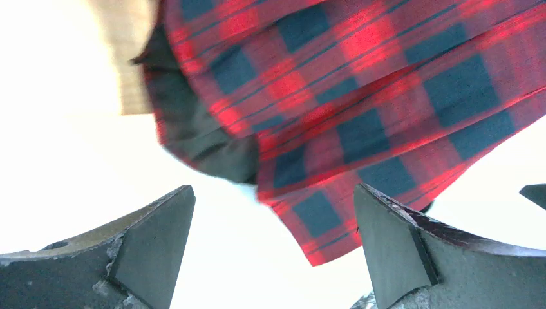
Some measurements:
As the crow flies, the spot at column 63, row 112 to the plaid garment at pixel column 360, row 96 is 29.3 cm.
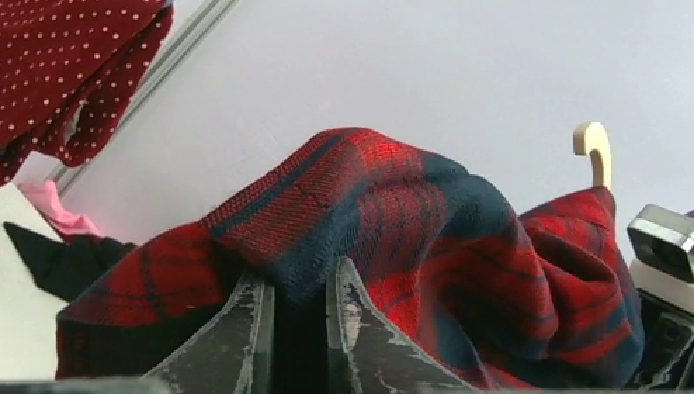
As the crow flies, the spot at column 328, row 173 to the spot at column 405, row 33 is 82.2 cm.
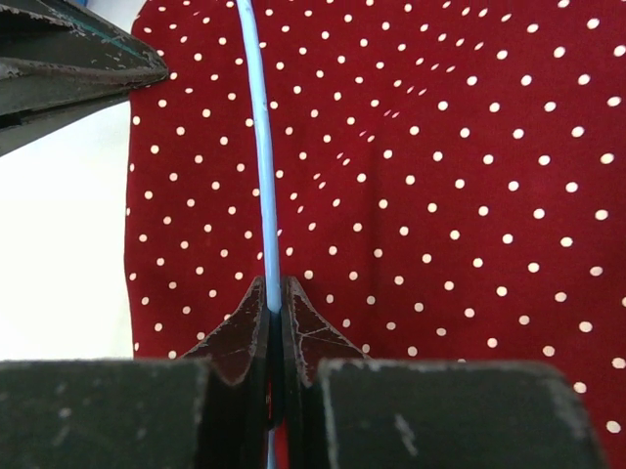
As the crow flies, the spot at column 368, row 273 to the skirt at pixel column 455, row 195 is 3.9 cm.
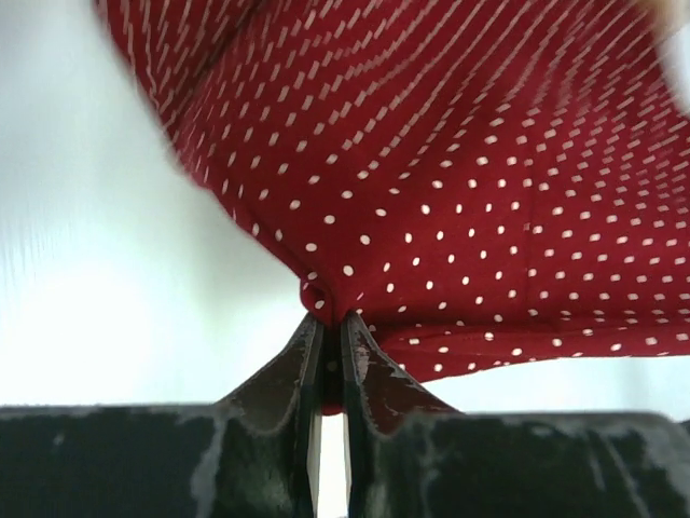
As the crow flies, the spot at column 145, row 330 to the spot at column 281, row 395 is 25.6 cm.
